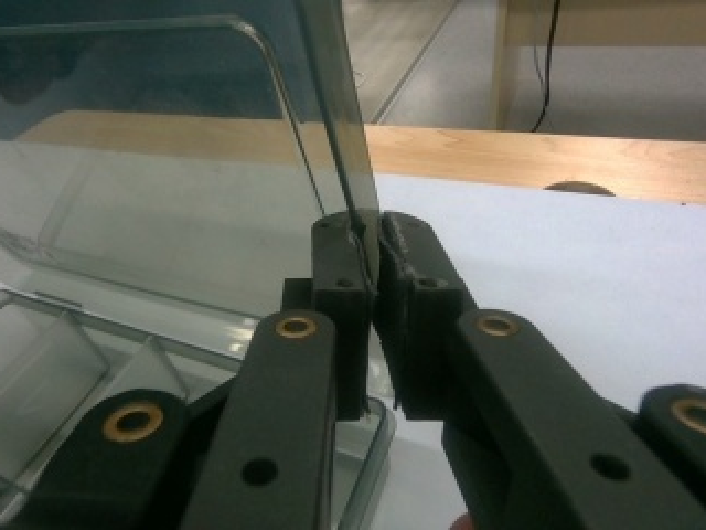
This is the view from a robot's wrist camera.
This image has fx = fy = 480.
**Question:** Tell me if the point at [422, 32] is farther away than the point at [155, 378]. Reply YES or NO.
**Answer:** YES

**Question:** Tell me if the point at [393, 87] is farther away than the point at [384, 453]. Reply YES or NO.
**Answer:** YES

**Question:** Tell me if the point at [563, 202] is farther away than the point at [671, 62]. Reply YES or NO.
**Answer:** NO

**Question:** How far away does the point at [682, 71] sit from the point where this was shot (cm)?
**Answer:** around 176 centimeters

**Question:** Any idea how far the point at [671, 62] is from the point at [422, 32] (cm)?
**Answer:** around 116 centimeters

